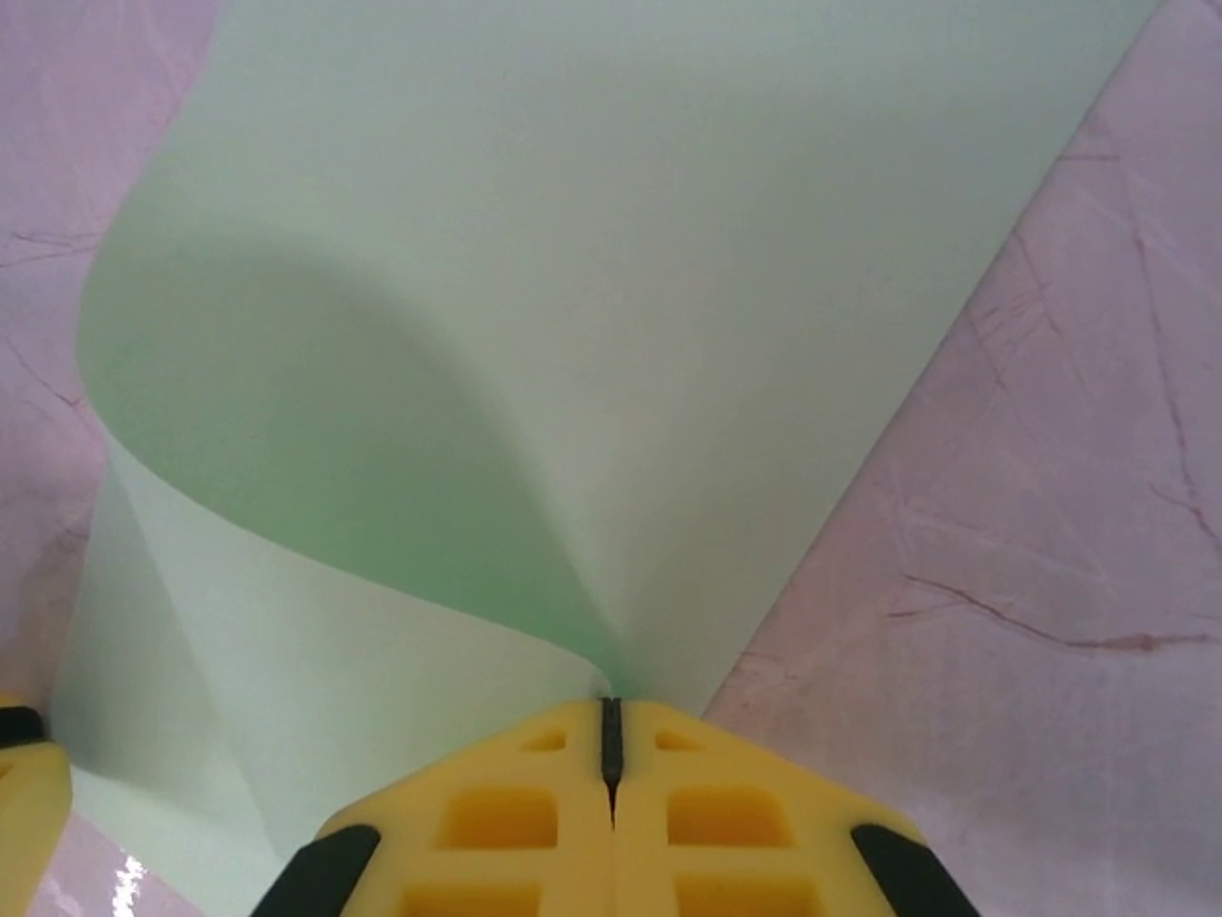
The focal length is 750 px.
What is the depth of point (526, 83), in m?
0.086
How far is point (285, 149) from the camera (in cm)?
9.8
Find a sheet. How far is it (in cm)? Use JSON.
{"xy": [629, 287], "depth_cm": 8.8}
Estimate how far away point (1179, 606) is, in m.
0.077
